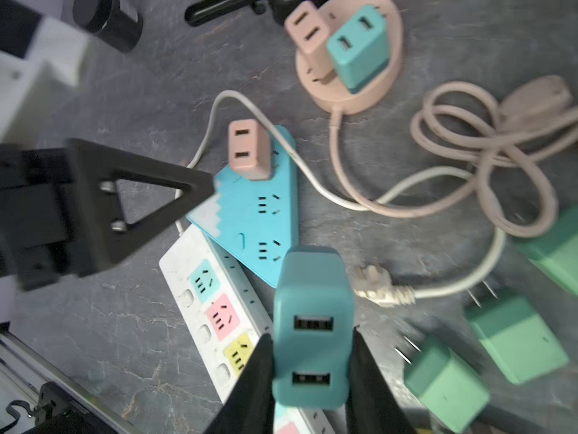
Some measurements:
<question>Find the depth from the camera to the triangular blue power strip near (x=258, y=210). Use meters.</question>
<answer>The camera is 0.243 m from the triangular blue power strip near (x=258, y=210).</answer>
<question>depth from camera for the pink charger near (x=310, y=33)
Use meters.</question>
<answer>0.191 m, roughly.</answer>
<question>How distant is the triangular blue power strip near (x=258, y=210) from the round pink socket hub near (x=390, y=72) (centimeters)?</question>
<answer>Looks like 17.0 cm.</answer>
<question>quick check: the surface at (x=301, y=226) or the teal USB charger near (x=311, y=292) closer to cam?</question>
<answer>The teal USB charger near (x=311, y=292) is closer.</answer>
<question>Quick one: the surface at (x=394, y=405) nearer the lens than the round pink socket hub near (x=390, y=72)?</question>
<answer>yep</answer>
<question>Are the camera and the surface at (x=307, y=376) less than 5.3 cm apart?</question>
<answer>nope</answer>
